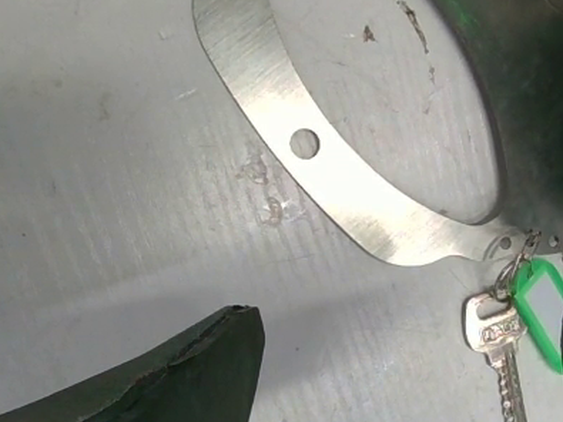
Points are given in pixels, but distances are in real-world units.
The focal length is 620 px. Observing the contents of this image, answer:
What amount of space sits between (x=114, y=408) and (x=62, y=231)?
0.340ft

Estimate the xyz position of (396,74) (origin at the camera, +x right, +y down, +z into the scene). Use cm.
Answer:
(3.8, -4.5, 20.3)

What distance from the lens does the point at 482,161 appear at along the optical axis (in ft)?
0.680

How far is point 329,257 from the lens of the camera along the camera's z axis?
0.646ft

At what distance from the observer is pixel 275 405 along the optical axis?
193mm

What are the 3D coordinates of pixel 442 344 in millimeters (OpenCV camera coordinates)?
(54, 45, 203)

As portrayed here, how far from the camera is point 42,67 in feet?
0.610

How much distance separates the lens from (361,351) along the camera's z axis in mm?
198

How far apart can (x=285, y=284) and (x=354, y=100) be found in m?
0.062

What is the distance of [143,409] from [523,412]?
16.2 centimetres

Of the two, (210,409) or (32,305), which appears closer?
(210,409)

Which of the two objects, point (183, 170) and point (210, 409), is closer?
point (210, 409)

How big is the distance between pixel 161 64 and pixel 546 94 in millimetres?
129

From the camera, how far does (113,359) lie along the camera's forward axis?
0.609 ft

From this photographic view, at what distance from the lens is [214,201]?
0.192 meters

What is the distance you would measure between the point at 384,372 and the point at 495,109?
98mm

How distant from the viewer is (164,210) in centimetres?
18.9

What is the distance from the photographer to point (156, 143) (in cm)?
19.0

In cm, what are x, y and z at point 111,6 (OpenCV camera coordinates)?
(-4.6, -5.7, 18.9)

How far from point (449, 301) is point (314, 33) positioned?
9.8 cm

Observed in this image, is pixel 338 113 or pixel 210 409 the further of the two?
pixel 338 113
